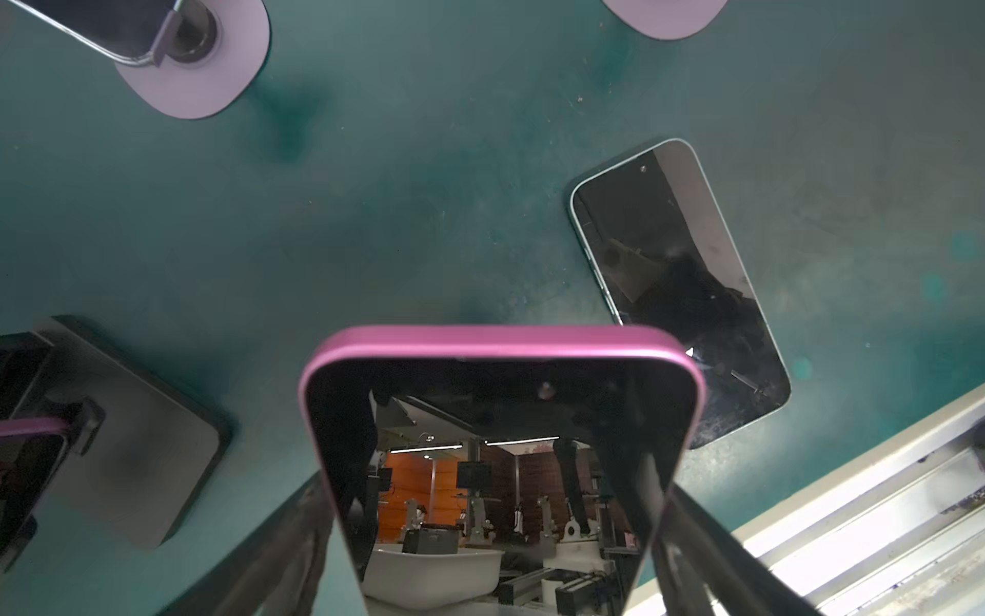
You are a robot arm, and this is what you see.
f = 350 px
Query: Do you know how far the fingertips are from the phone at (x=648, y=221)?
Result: 153mm
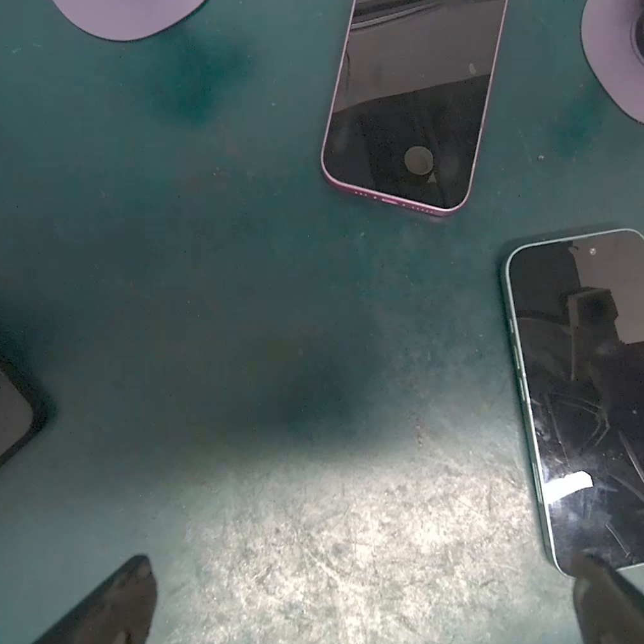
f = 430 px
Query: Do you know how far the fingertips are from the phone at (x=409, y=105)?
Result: 190mm
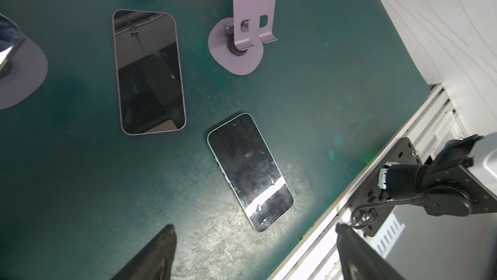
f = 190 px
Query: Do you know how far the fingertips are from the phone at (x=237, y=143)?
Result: 176mm
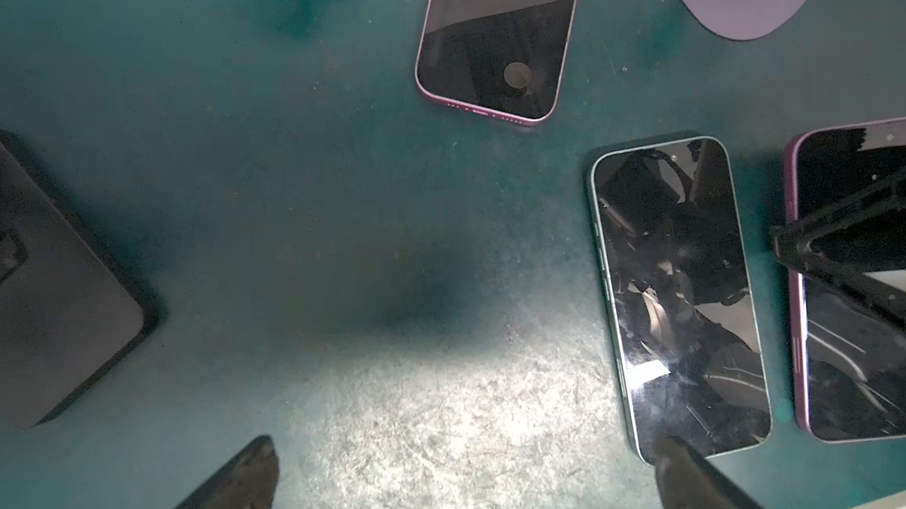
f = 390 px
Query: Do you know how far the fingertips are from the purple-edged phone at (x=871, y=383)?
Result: 239mm
